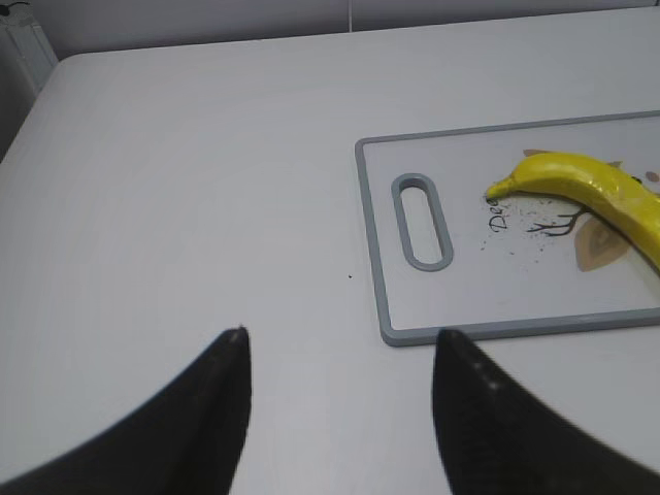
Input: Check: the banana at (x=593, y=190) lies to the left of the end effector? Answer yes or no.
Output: No
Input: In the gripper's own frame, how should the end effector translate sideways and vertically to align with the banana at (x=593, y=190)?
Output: The gripper should go 20.9 cm to the right and 4.1 cm down.
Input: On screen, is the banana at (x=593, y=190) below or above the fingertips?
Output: The banana at (x=593, y=190) appears above the fingertips in the shot.
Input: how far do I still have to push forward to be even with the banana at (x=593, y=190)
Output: It's 30.3 cm.
